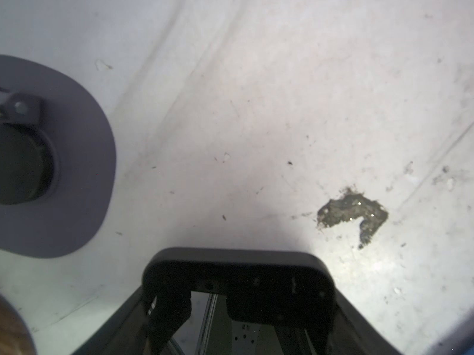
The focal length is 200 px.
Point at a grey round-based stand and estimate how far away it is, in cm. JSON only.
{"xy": [50, 221], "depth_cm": 9.3}
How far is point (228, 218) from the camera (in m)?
0.09
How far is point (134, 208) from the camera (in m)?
0.09
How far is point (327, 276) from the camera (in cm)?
7.2
